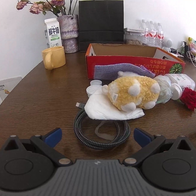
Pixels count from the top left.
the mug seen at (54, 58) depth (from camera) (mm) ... 390
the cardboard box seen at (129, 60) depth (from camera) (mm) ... 281
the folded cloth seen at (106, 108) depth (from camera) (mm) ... 169
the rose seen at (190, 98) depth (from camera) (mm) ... 193
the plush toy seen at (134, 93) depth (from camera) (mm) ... 159
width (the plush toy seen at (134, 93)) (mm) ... 54
